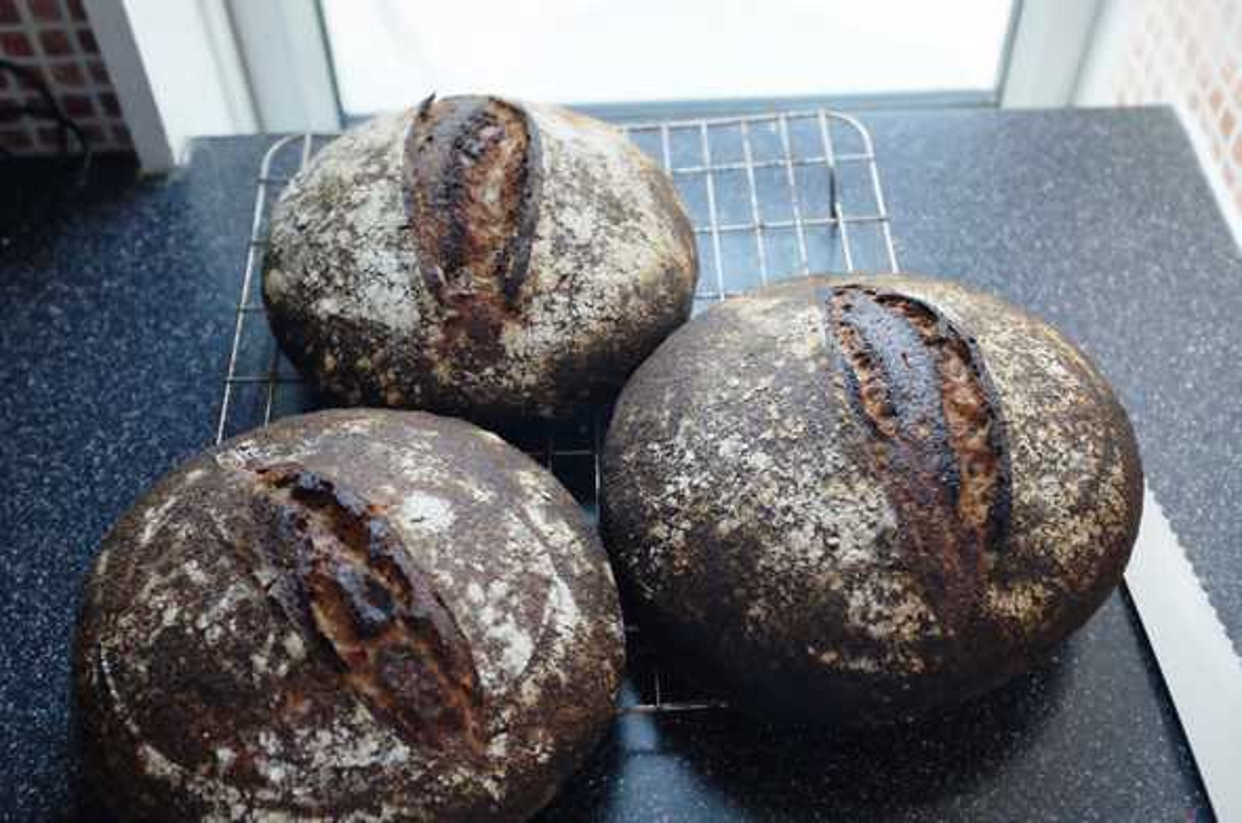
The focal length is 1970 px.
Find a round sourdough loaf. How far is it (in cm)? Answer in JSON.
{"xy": [868, 495], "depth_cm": 73.9}
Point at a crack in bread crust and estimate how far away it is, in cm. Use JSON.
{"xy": [927, 438], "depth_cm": 74.7}
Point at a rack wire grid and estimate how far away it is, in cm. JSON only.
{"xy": [742, 249], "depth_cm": 101.4}
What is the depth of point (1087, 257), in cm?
100.1
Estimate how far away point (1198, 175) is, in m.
1.050
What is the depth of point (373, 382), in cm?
84.0
